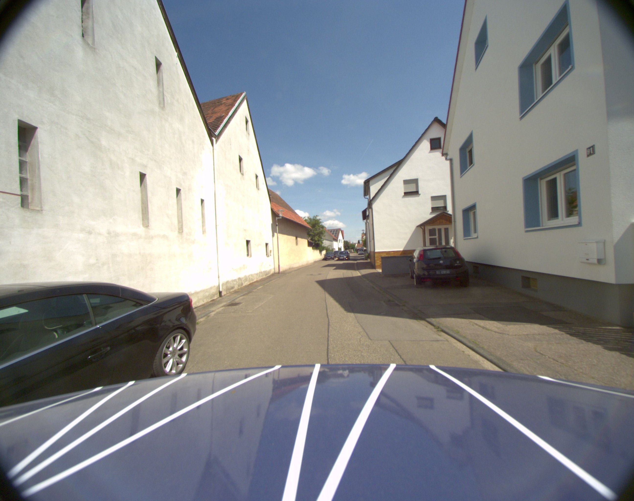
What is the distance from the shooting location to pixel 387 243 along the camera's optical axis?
16238 mm

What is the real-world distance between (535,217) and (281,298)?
7803mm

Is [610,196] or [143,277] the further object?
[143,277]

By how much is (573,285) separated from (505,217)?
9.02 ft

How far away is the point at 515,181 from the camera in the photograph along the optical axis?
5947 millimetres

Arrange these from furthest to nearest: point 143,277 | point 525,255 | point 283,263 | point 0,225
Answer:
point 283,263, point 525,255, point 143,277, point 0,225

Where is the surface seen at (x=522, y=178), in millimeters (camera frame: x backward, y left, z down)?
(-5697, -5214, -1895)

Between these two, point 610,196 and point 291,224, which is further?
point 291,224

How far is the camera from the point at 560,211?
5.02 meters

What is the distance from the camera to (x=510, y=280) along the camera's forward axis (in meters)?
6.82

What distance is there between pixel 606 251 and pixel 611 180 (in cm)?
111

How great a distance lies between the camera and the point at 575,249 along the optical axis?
165 inches

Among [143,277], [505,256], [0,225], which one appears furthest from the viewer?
[505,256]

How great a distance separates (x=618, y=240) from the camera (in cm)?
344

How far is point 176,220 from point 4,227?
3525 millimetres

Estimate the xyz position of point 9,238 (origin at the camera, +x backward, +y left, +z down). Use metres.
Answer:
(-2.94, 4.08, -0.19)

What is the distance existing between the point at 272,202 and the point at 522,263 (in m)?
18.0

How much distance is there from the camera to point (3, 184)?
2906 millimetres

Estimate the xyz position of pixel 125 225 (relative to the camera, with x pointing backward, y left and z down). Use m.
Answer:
(-4.65, 4.03, -0.57)

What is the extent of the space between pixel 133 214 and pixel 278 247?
12492 mm

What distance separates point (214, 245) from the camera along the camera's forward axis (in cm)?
826

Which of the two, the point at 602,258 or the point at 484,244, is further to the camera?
the point at 484,244

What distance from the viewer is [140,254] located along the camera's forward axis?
16.3ft
